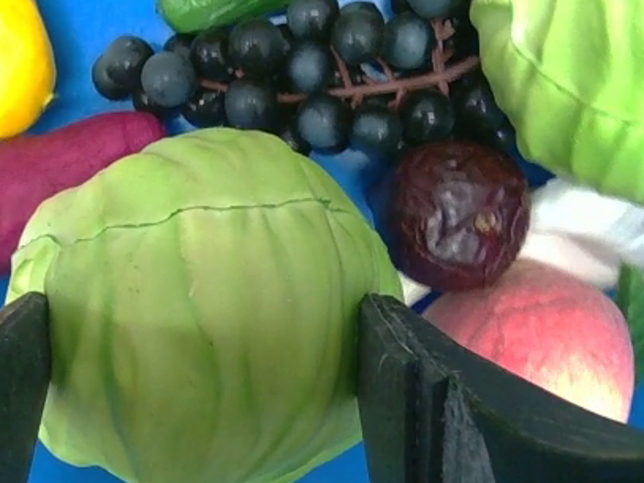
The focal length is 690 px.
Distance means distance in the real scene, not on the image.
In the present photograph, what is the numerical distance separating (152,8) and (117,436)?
180 mm

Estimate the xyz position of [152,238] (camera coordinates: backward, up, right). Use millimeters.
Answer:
(-127, 1, -32)

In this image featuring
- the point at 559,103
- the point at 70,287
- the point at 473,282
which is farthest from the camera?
the point at 473,282

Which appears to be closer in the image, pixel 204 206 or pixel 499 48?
pixel 204 206

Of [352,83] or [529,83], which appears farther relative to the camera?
[352,83]

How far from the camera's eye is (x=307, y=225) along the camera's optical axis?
13.6 centimetres

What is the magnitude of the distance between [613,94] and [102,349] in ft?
0.433

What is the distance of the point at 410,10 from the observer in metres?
0.230

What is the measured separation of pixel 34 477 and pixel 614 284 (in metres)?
0.192

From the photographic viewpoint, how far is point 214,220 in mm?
129

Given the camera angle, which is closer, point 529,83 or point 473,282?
point 529,83

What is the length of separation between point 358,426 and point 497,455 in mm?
81

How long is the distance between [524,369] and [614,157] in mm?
74

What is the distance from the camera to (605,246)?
9.26 inches

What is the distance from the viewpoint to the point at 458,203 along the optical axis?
21.7cm

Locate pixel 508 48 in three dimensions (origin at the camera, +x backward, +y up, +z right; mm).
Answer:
(-192, 53, 50)

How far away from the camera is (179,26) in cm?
23.3

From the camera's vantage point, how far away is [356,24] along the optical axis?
220 mm

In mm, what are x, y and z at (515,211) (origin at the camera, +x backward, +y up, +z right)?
(-220, 9, 59)

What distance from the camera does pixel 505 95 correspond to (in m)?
0.201

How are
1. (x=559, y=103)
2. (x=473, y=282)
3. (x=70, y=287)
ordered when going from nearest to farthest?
(x=70, y=287), (x=559, y=103), (x=473, y=282)

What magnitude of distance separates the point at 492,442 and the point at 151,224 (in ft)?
0.257

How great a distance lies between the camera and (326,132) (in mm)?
231
